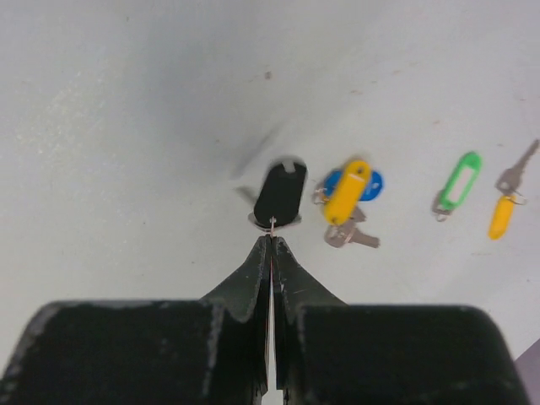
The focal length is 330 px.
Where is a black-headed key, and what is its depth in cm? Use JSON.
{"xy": [279, 194], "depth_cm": 21.5}
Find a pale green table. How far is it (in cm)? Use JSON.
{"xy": [126, 126], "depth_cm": 16.9}
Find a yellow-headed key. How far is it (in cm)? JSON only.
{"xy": [503, 217], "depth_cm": 30.5}
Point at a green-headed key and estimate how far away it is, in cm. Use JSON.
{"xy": [457, 180], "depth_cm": 26.4}
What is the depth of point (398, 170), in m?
0.24
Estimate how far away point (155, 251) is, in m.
0.20
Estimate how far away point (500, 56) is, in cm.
23.3
